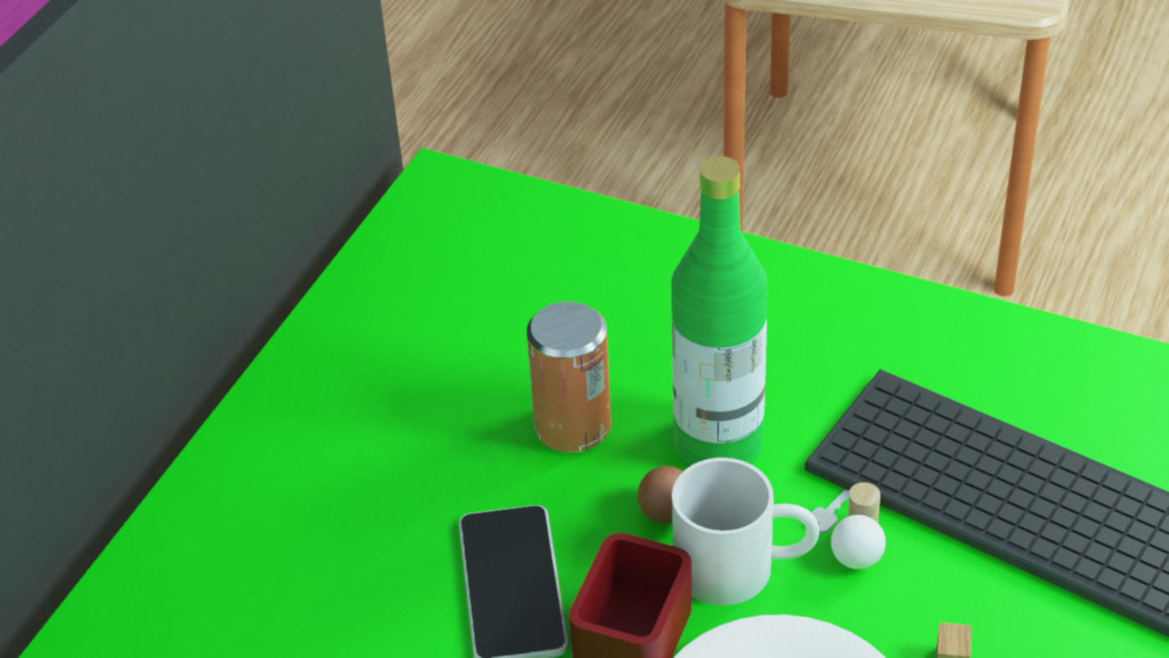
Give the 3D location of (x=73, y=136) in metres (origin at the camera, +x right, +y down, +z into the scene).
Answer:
(-0.386, -0.146, 1.542)

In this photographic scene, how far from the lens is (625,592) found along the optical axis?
1620mm

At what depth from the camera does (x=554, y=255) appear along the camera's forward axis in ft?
6.283

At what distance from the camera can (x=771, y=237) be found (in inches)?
114.45

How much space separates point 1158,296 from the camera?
2788 mm

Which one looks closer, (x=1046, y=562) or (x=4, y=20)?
(x=1046, y=562)

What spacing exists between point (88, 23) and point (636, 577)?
0.598m

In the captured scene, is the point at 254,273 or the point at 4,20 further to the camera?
the point at 4,20

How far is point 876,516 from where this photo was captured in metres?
1.640

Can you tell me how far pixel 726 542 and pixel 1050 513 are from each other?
0.917 ft

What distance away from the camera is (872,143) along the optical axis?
305.0 centimetres

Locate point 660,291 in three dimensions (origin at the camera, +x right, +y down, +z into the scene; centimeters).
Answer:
(7.0, -3.5, 187.4)

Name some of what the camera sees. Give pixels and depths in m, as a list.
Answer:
- mug (728,508): 1.642 m
- bottle (719,330): 1.591 m

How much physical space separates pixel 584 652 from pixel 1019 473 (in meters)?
0.400

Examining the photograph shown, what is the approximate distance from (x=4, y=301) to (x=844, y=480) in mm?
683

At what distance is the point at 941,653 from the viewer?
153.0cm

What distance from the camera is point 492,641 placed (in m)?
1.584
